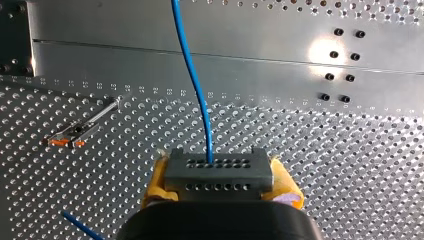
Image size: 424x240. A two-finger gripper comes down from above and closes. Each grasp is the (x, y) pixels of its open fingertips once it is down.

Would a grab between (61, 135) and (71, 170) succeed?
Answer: No

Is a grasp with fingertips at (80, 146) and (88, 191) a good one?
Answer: No

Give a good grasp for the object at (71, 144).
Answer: [[73, 108], [76, 157]]

